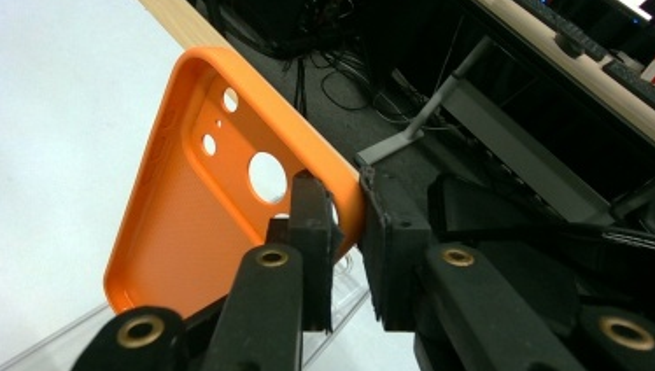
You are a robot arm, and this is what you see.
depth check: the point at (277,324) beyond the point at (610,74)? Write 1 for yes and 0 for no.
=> 0
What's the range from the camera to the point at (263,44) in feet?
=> 6 ft
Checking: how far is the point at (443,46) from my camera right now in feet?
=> 6 ft
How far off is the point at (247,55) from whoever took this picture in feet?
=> 6 ft
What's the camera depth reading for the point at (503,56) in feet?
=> 6 ft
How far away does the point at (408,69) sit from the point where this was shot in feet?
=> 6 ft
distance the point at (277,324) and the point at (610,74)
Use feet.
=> 4 ft
